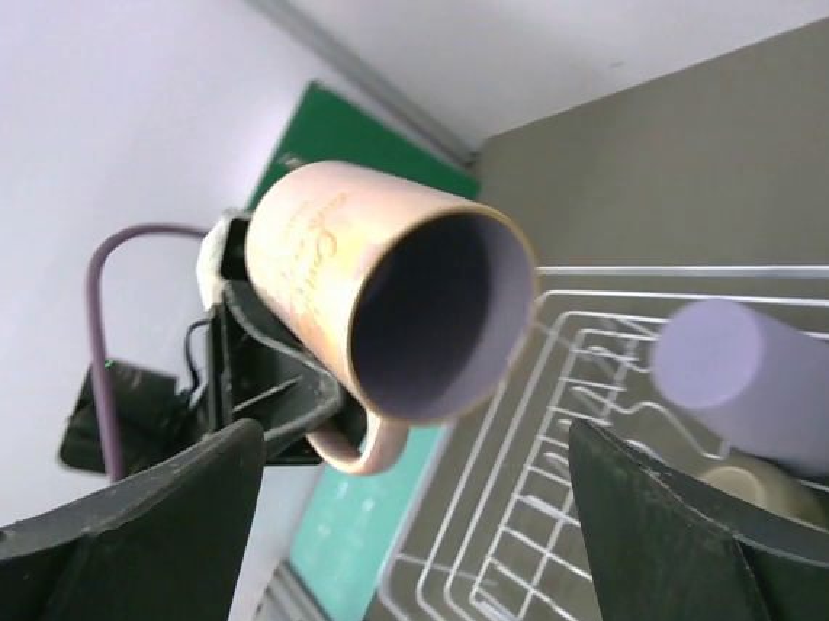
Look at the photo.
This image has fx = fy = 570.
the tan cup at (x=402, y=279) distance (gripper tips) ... 13 cm.
